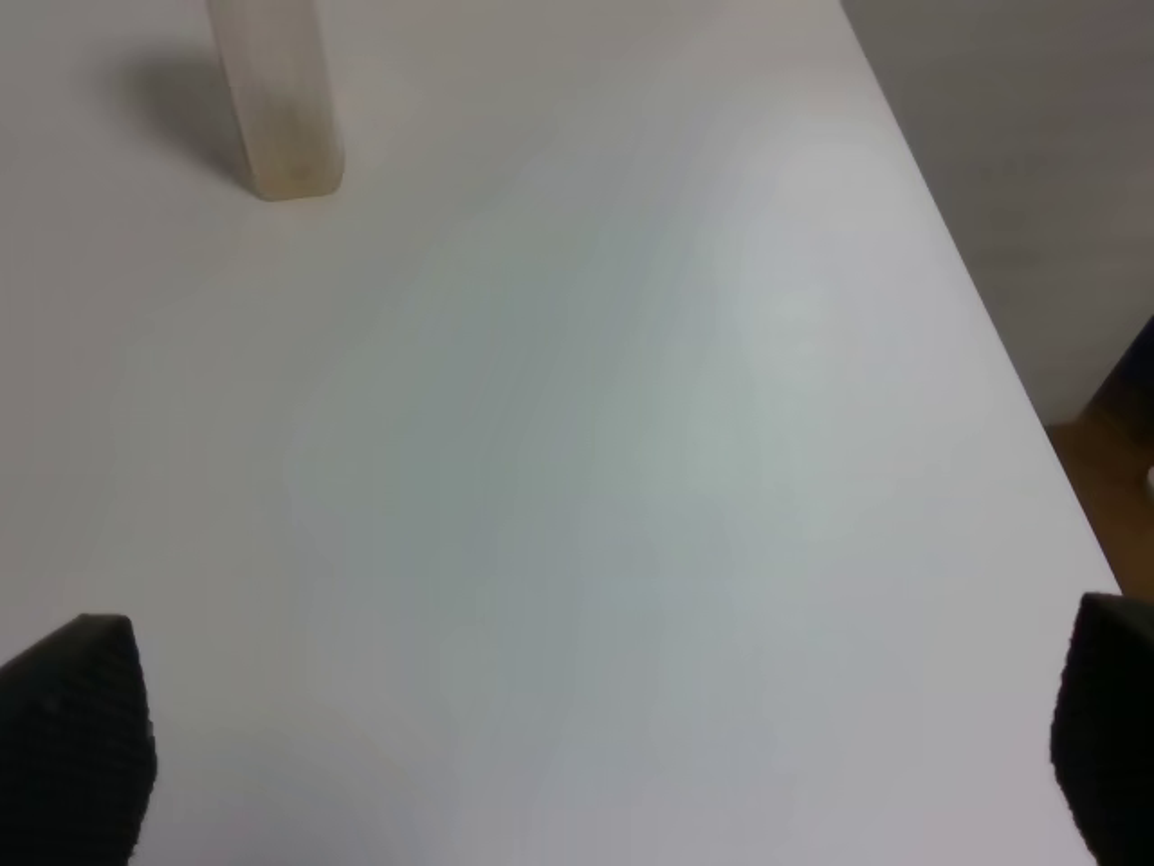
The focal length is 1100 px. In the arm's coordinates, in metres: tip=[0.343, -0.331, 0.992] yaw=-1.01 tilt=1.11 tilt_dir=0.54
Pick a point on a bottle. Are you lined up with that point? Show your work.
Bottle: pixel (271, 46)
Spot straight below the gripper: below the picture
Gap right in the picture: about -0.111 m
Gap up in the picture: about 0.354 m
Picture right, in the arm's axes = (cos(yaw), sin(yaw)) = (cos(-1.01), sin(-1.01)) = (0.532, -0.847)
Picture up, in the arm's axes = (-sin(yaw), cos(yaw)) = (0.847, 0.532)
Move = gap right * picture right + gap up * picture up = -0.111 * (0.532, -0.847) + 0.354 * (0.847, 0.532) = (0.241, 0.282) m
Goal = tip + move = (0.343, -0.331) + (0.241, 0.282) = (0.584, -0.049) m
Length of the move = sqrt(0.241^2 + 0.282^2) = 0.371 m
Lined up (within 0.02 m)? 0.371 >= 0.02, so no
